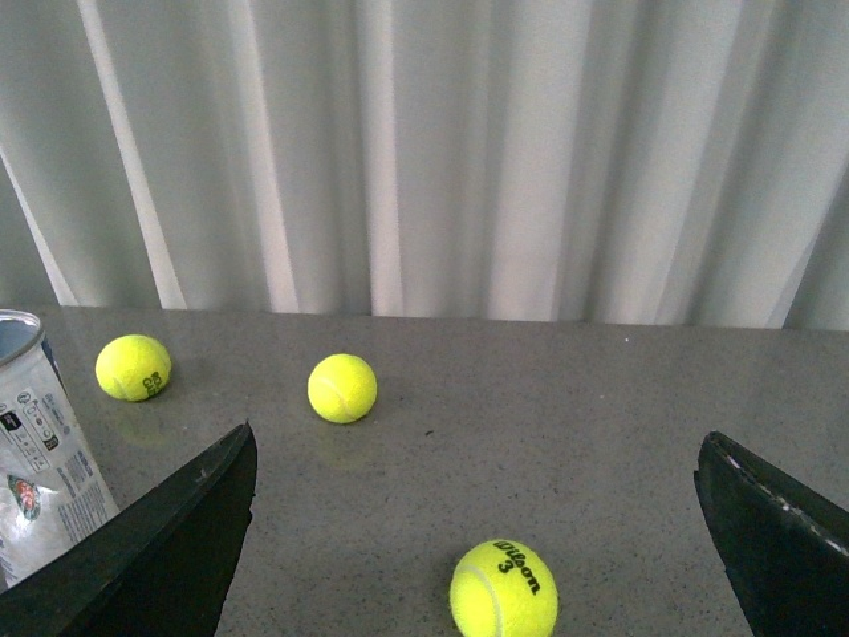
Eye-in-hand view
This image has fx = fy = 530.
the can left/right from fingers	Left 0.209 m
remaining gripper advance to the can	0.122 m
